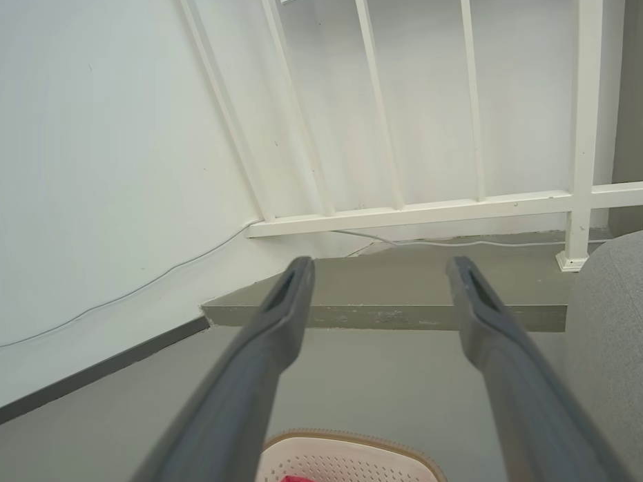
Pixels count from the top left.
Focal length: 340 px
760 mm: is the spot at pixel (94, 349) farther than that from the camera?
yes
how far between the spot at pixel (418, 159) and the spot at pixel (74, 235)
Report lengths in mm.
918 mm
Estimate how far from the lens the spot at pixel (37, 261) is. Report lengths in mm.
876 mm
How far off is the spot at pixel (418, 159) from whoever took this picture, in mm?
985 mm
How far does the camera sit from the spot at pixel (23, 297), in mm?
890 mm
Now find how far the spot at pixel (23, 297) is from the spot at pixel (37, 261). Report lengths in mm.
98 mm
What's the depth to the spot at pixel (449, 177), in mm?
969 mm
